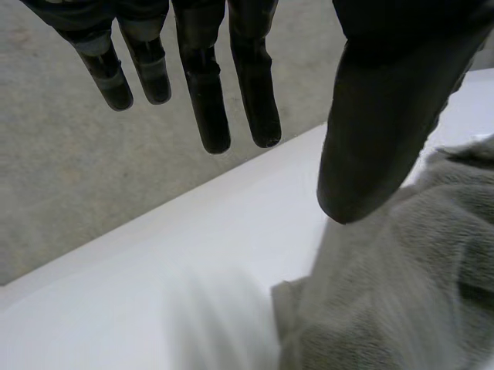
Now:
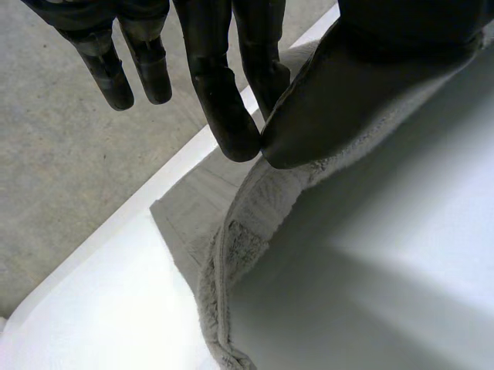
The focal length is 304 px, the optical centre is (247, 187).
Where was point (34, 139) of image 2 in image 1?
[67, 142]
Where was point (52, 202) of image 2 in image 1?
[63, 202]
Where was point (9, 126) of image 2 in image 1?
[51, 125]
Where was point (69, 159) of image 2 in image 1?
[93, 168]
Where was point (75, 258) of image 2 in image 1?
[65, 263]
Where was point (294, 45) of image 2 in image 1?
hidden
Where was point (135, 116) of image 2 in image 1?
[165, 145]
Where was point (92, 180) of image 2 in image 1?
[106, 192]
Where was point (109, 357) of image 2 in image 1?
out of view
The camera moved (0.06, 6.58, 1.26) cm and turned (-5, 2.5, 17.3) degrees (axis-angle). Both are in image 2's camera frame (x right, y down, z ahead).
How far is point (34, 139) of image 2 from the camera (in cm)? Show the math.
Match in image 1: (67, 142)
Lens distortion: small
With the camera's turn undone = (67, 142) rotated by (5, -2.5, -17.3) degrees = (37, 173)
Shift in y = 173 - 139 = 34 px
Pixels from centre = 173 - 187 = -14 px
Depth = (focal length * move down - pixels from centre * move ahead) / shift = (304 * 6.58 - (-14) * 1.26) / 34 = (2000.32 - (-17.64)) / 34 = 2017.96 / 34 = 59.4 cm
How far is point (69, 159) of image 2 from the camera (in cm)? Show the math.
Match in image 1: (93, 168)
Lens distortion: small
With the camera's turn undone = (93, 168) rotated by (5, -2.5, -17.3) degrees = (73, 191)
Shift in y = 191 - 159 = 32 px
Pixels from centre = 191 - 187 = 4 px
Depth = (focal length * move down - pixels from centre * move ahead) / shift = (304 * 6.58 - 4 * 1.26) / 32 = (2000.32 - 5.04) / 32 = 1995.28 / 32 = 62.4 cm
